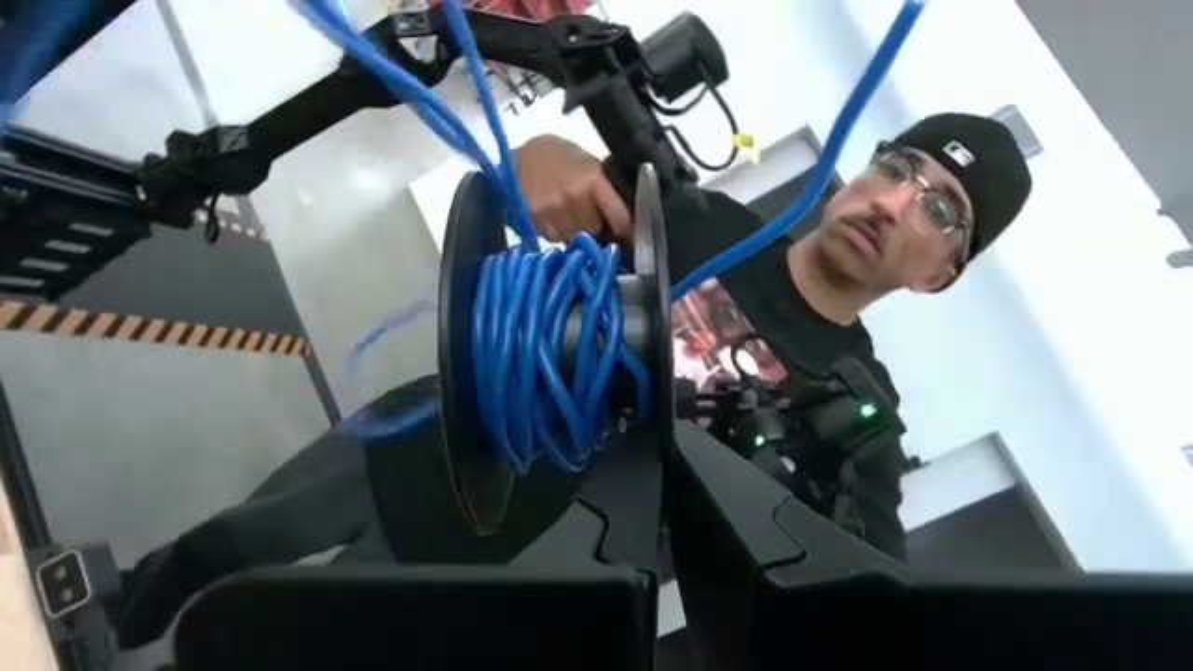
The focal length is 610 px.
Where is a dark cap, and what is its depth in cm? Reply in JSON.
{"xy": [966, 140], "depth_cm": 65.7}
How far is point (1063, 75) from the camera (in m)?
2.798
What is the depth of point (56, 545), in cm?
50.4
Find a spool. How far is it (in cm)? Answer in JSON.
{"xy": [474, 235], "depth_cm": 12.0}
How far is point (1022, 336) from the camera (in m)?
2.839
